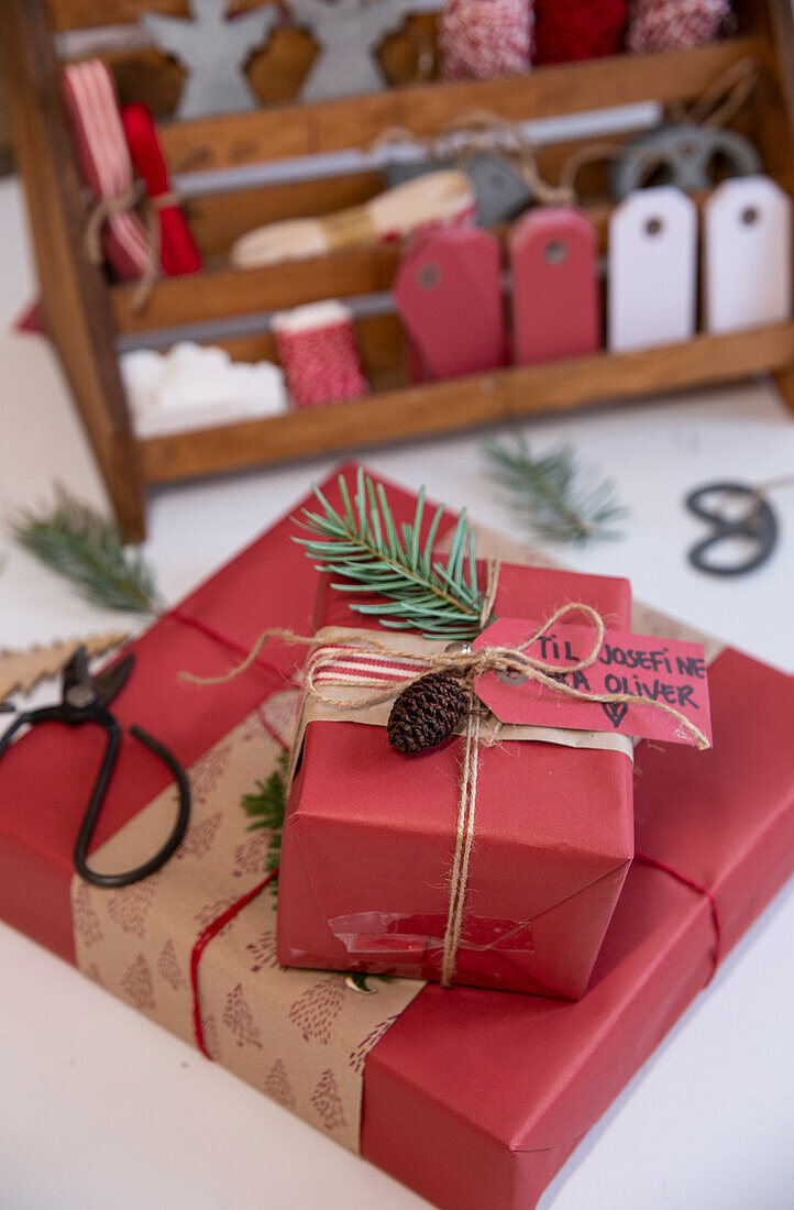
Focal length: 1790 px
The real-world distance between the jute twine bow at (472,721) and the red gift tag at (600,678) is approximately 0.043 meters.
The camera is separated from the striped ribbon spool at (106,161) by 0.844 meters.
The fir sprig at (396,561) is at a depth of 0.581 meters.
Weighing the jute twine bow at (472,721) against the spot at (668,205) for camera distance, the nearer is the jute twine bow at (472,721).
Looking through the camera, the red gift tag at (600,678) is about 0.556 meters away.
Relative to the camera, the red wrapped gift box at (409,839) sits at a depth of 0.531 meters.
